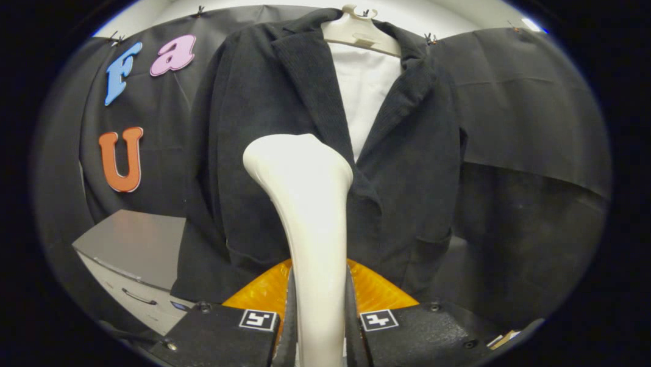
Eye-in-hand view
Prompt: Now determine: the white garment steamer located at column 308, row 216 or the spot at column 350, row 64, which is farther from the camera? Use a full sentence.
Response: Out of the white garment steamer located at column 308, row 216 and the spot at column 350, row 64, the one further from the camera is the spot at column 350, row 64.

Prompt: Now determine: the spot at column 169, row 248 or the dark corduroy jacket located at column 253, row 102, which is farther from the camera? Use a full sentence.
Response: Out of the spot at column 169, row 248 and the dark corduroy jacket located at column 253, row 102, the one further from the camera is the spot at column 169, row 248.

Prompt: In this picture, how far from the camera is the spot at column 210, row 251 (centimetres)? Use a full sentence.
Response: The camera is separated from the spot at column 210, row 251 by 27.1 cm.

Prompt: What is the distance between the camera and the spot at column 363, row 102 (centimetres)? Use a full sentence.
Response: The estimated depth of the spot at column 363, row 102 from the camera is 22.2 cm.

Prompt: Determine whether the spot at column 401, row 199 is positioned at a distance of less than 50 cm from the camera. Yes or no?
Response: Yes.

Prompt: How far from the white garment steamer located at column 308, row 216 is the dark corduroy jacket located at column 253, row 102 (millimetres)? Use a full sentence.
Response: The Euclidean distance from the dark corduroy jacket located at column 253, row 102 to the white garment steamer located at column 308, row 216 measures 153 mm.

